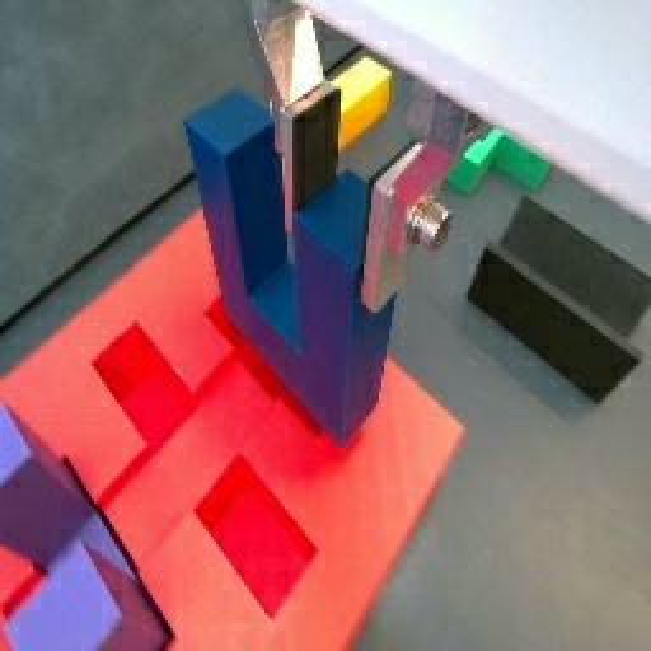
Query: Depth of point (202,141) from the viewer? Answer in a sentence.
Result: Along the camera's viewing axis, point (202,141) is 7.2in out.
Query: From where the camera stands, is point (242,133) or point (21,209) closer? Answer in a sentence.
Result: Of point (242,133) and point (21,209), the lower depth value goes to point (242,133).
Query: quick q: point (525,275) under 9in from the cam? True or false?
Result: False
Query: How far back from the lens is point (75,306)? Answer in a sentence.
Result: The image puts point (75,306) at a depth of 13.4in.
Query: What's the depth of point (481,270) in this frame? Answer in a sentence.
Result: Point (481,270) sits 12.8in from the camera.
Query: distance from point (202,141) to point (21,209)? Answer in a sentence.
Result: The Euclidean distance from point (202,141) to point (21,209) measures 9.5in.
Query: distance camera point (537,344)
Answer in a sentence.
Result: The camera sees point (537,344) at a depth of 12.6in.
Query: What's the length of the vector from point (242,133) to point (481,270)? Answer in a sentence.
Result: The actual distance between point (242,133) and point (481,270) is close to 8.8in.
